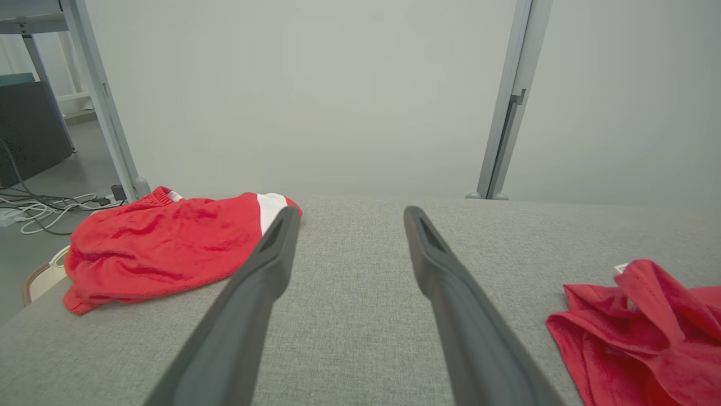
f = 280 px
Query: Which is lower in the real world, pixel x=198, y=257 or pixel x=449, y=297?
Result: Pixel x=198, y=257
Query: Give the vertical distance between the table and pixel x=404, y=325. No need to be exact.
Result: Roughly 0 cm
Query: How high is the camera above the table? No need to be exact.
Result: Roughly 20 cm
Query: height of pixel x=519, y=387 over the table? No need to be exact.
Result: Roughly 14 cm
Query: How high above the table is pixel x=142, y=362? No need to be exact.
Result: Roughly 0 cm
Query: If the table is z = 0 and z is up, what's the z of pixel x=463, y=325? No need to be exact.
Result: Roughly 14 cm
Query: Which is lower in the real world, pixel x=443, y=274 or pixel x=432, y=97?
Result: Pixel x=432, y=97
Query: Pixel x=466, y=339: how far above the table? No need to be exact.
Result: Roughly 14 cm
